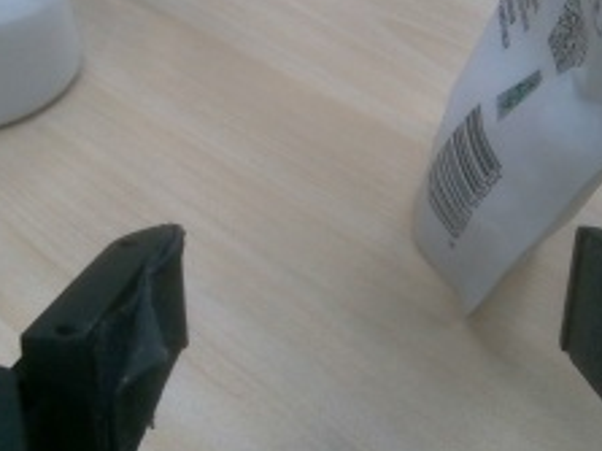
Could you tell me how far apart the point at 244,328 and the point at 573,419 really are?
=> 9.3 cm
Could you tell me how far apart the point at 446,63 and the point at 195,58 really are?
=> 10.8 cm
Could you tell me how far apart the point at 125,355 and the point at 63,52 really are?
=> 17.2 cm
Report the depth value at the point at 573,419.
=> 15.6 cm
